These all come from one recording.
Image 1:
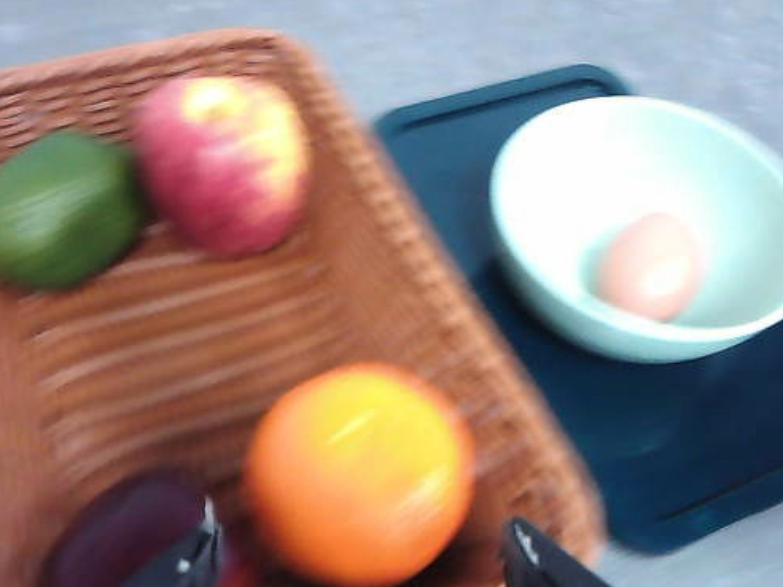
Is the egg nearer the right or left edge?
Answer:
right
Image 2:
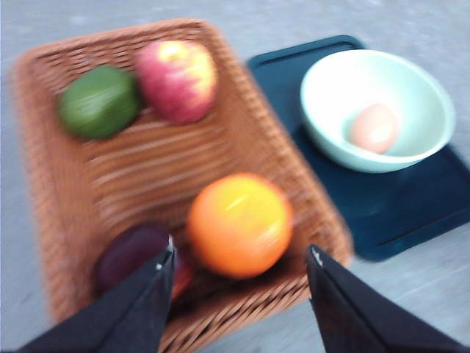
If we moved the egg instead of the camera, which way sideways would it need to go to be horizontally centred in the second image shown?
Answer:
left
